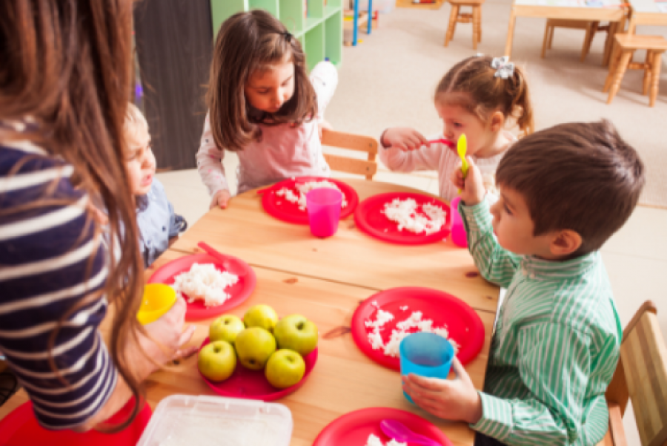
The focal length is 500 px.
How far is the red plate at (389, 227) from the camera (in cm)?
144.5
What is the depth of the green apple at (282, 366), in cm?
88.9
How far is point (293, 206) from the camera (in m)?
1.550
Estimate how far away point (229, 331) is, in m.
0.971
